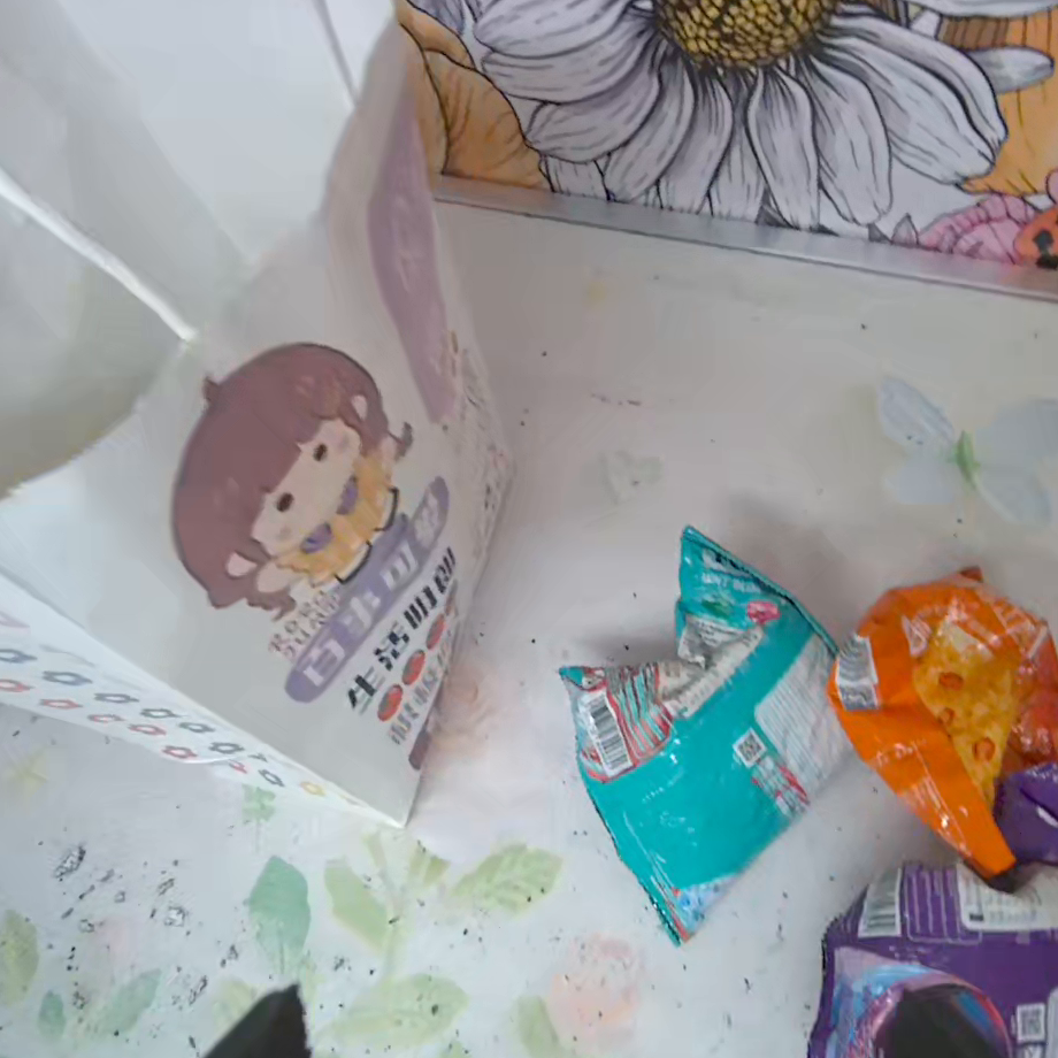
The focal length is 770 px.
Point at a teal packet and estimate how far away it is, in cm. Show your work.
Location: (706, 740)
Edge pixels: (606, 825), (801, 607)
Size in the image = √((801 − 606)² + (825 − 607)²) = 292 px
True size ≈ 12.9 cm
Distance from the camera = focal length × true size ÷ size in the image = 770 × 12.9 ÷ 292 = 34.0 cm
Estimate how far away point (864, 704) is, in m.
0.34
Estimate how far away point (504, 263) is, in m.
0.53
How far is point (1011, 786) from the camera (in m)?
0.32
